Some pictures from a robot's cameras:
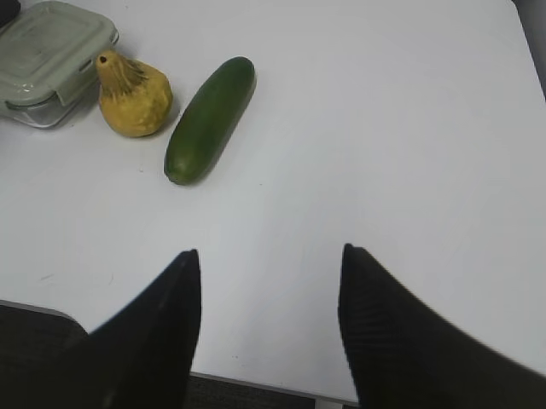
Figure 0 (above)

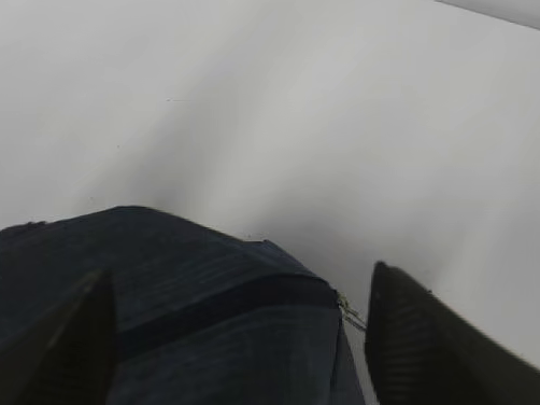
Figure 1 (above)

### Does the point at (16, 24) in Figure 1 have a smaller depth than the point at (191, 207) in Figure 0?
No.

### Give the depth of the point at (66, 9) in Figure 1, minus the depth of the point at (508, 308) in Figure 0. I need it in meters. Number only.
0.148

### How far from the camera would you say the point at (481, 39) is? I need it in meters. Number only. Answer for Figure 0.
0.579

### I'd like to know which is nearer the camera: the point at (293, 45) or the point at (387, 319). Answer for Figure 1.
point at (387, 319)

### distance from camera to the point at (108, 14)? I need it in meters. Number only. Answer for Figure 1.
0.488

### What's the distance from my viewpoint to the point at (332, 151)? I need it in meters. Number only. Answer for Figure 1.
0.365

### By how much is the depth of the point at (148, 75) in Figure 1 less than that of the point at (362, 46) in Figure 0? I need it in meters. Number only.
0.108

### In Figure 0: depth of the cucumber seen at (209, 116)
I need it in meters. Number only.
0.406

